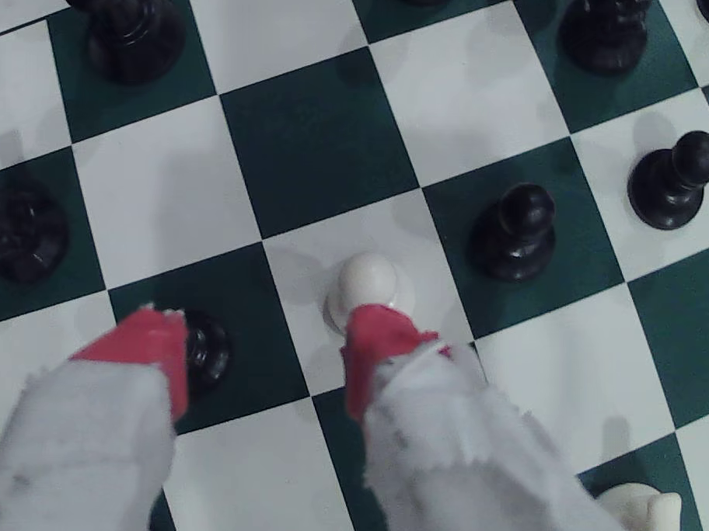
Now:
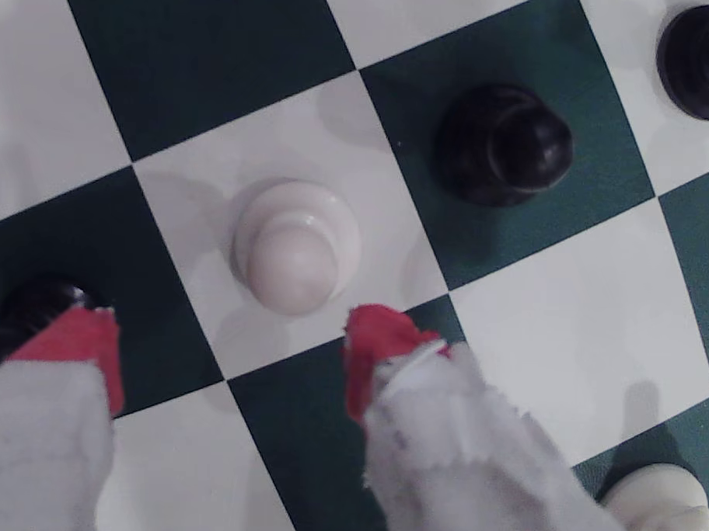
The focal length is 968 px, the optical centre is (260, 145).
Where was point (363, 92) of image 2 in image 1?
[423, 203]
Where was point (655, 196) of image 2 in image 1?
[625, 282]
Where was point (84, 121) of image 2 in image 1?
[230, 209]
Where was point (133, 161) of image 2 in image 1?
[263, 239]
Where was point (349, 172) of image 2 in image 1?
[411, 255]
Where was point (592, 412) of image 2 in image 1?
[579, 438]
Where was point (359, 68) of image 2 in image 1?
[421, 187]
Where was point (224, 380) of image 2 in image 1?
[309, 396]
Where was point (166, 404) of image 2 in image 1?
[266, 411]
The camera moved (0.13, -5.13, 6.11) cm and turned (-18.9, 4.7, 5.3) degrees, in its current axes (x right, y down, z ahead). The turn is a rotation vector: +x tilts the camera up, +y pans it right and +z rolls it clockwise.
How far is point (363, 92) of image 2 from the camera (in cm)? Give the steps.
In image 1: (423, 203)
Lens distortion: small
Corrected for the turn = (423, 203) rotated by (18.9, -4.7, -5.3) degrees = (336, -134)
Disparity in y = -134 - 92 = -226 px
Pixels from centre = -134 - 145 = -279 px
Depth = (focal length · move down - pixels from centre · move ahead) / disparity = (968 · (-5.13) - (-279) · 6.11) / (-226) = (-4965.84 - (-1704.69)) / (-226) = -3261.15 / (-226) = 14.4 cm
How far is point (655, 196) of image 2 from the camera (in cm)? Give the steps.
In image 1: (625, 282)
Lens distortion: too large to triangulate
Depth by eye ≈ 14.1 cm
